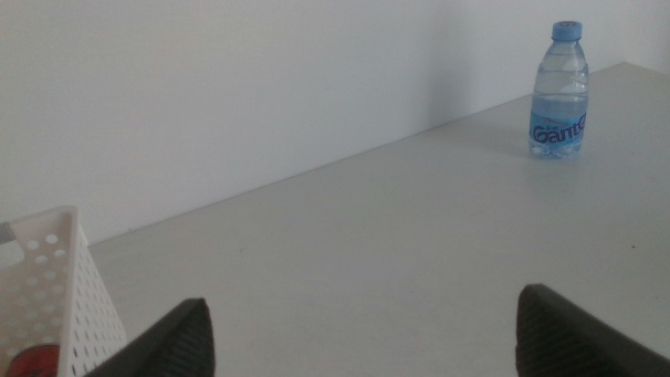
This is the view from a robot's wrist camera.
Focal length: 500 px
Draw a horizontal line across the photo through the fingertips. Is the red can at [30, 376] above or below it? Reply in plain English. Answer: The red can at [30, 376] appears below the fingertips in the photo.
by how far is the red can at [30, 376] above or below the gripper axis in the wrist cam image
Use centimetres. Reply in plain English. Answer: In the wrist camera image, the vertical offset of the red can at [30, 376] from the gripper's pointing line is 19.3 centimetres down.
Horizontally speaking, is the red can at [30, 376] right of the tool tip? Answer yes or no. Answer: no
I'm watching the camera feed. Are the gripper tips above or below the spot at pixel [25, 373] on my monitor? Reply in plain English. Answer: The gripper tips appear above the spot at pixel [25, 373] in the photo.
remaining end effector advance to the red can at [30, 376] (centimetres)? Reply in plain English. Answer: In the gripper's forward direction, the gap from the tips to the red can at [30, 376] measures 20.4 centimetres.
